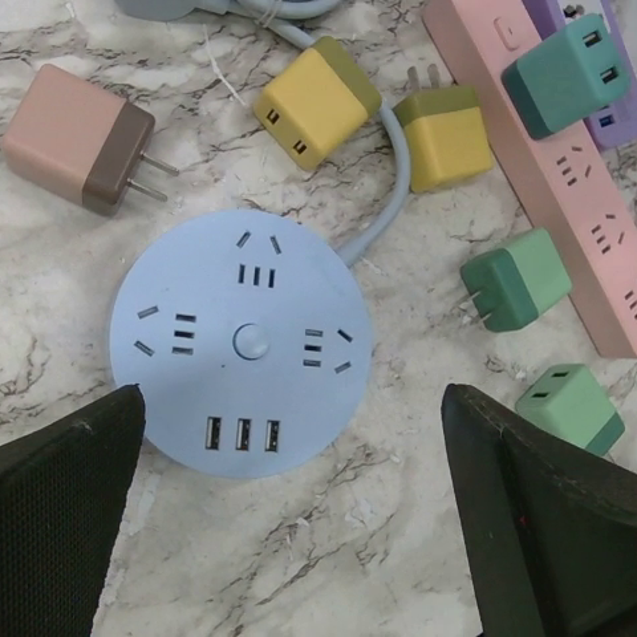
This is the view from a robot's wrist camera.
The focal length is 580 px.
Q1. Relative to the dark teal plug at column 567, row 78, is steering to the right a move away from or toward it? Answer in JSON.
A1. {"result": "toward"}

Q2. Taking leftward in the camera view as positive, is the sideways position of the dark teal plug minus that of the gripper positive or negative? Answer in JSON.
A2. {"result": "negative"}

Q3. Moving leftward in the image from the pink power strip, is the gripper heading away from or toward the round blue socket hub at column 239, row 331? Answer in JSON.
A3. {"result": "toward"}

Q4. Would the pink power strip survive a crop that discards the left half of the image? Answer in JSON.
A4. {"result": "yes"}

